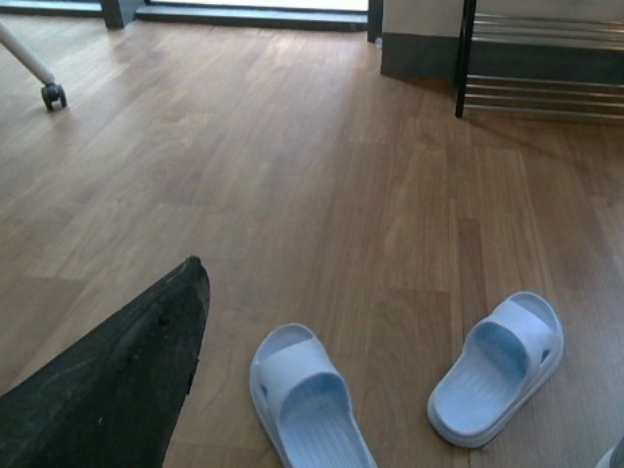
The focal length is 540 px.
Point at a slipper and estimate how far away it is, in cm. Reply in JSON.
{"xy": [300, 394], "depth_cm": 58.6}
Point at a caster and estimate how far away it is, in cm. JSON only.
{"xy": [53, 92], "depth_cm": 127.5}
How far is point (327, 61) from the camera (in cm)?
149.7
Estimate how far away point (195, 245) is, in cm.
83.2
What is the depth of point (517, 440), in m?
0.58
